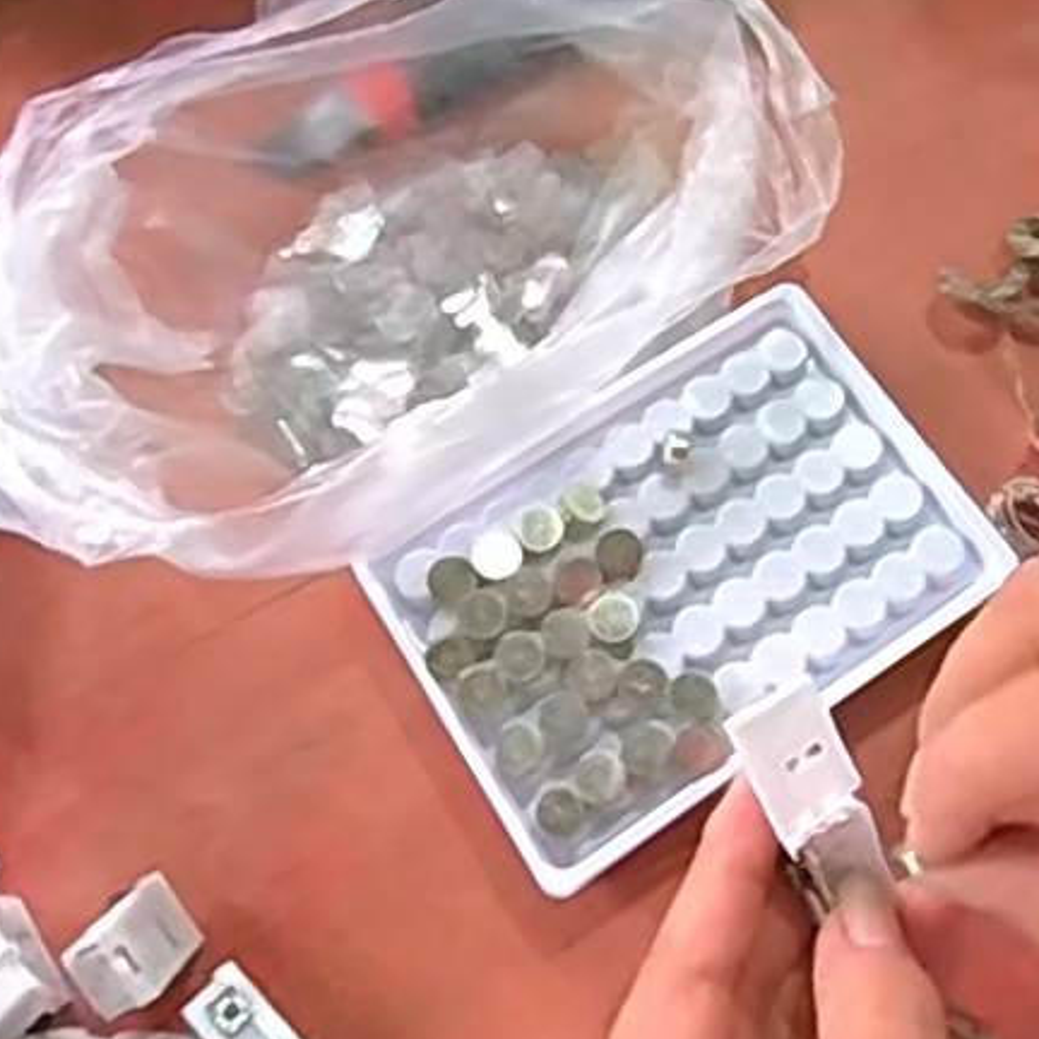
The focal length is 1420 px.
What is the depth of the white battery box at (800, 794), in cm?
27.6
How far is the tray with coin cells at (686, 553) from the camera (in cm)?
34.2
